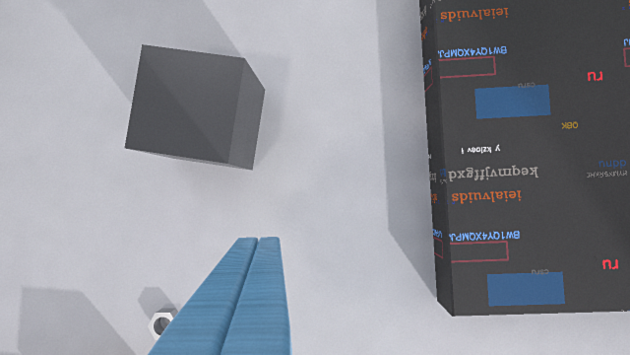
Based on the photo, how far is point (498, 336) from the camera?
16.4 centimetres

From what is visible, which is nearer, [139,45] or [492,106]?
[492,106]

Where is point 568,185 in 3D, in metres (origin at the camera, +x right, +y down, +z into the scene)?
(0.106, 0.004, 0.144)

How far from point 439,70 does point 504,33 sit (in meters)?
0.032

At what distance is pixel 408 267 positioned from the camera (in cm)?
16.8

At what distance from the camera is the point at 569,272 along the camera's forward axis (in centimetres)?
14.3

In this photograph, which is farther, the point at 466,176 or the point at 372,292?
the point at 372,292

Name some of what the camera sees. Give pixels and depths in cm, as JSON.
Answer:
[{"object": "nut", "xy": [156, 320], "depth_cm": 16.7}, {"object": "cube", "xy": [195, 107], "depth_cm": 13.3}]

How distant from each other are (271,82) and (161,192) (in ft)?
0.258

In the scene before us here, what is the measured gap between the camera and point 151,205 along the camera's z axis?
6.88 inches

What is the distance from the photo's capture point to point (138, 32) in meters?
0.179

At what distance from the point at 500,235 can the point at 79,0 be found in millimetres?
236

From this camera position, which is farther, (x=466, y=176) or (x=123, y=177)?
(x=123, y=177)

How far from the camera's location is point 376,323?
0.167 m

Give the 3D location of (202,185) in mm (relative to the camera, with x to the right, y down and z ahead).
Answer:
(-57, 4, 174)

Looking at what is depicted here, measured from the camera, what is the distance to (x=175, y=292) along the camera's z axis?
6.79 inches

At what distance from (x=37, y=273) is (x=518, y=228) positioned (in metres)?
0.230

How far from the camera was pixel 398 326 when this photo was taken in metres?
0.167
